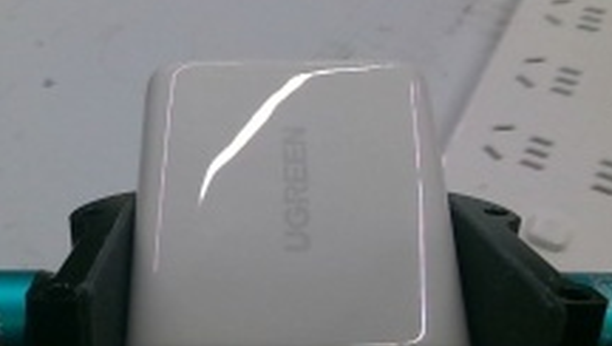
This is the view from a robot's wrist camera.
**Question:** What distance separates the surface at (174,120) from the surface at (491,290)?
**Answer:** Approx. 5.8 centimetres

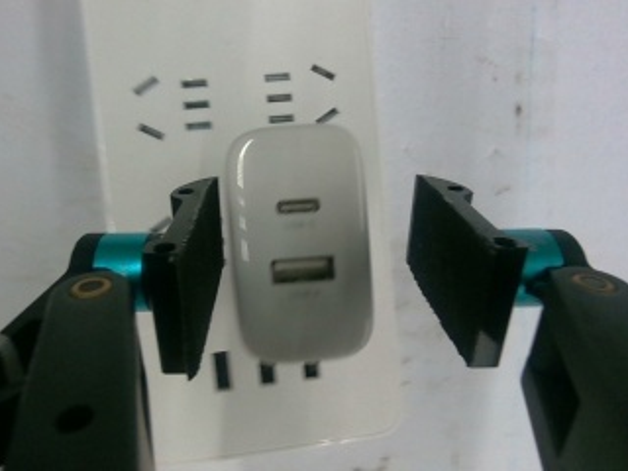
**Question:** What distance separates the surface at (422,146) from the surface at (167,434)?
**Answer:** Approx. 13.7 centimetres

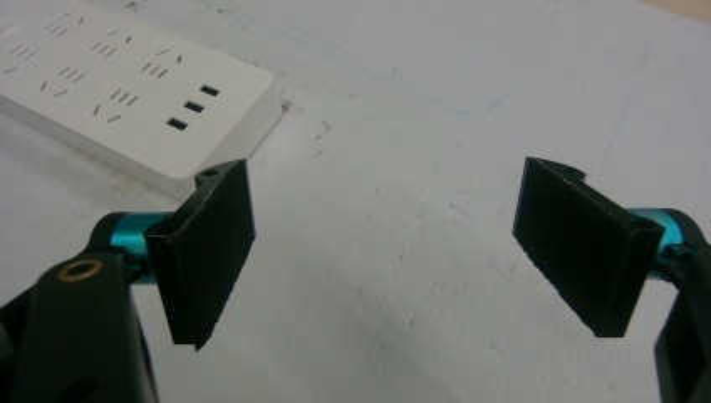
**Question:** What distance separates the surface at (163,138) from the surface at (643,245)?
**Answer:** Approx. 20.3 centimetres

